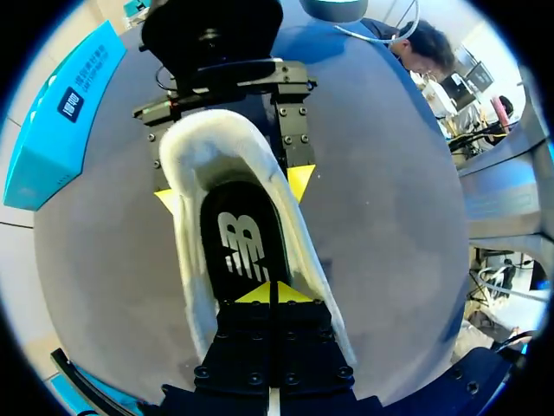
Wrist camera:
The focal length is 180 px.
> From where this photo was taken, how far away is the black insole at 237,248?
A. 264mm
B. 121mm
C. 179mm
B.
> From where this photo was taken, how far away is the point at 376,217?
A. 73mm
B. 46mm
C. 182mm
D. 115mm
C.
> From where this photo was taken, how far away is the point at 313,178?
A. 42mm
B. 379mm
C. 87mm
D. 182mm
D.
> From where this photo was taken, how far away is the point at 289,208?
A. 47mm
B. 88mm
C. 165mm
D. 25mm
B.
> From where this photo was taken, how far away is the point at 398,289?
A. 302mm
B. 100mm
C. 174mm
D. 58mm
C.
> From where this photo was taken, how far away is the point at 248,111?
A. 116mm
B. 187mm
B.
